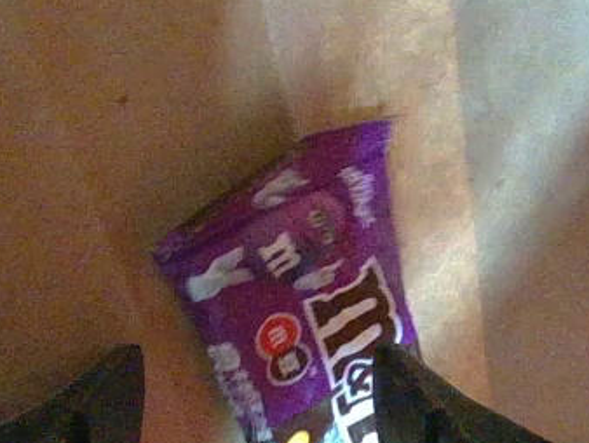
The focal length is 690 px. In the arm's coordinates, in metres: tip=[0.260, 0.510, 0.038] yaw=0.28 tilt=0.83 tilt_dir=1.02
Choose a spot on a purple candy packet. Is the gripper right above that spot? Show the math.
Purple candy packet: at (283, 272)
Going straight down, the gripper lands at: (257, 355)
Error right in the picture ≈ -0.001 m
Error up in the picture ≈ 0.022 m
Picture right, in the arm's axes = (cos(yaw), sin(yaw)) = (cos(0.28), sin(0.28)) = (0.961, 0.276)
Picture up, in the arm's axes = (-sin(yaw), cos(yaw)) = (-0.276, 0.961)
Move = error right × picture right + error up × picture up = -0.001 × (0.961, 0.276) + 0.022 × (-0.276, 0.961) = (-0.007, 0.021) m
Target = tip + move = (0.260, 0.510) + (-0.007, 0.021) = (0.253, 0.531) m
Length of the move = √((-0.007)² + 0.021²) = 0.022 m
Lined up (within 0.02 m)? 0.022 ≥ 0.02, so no
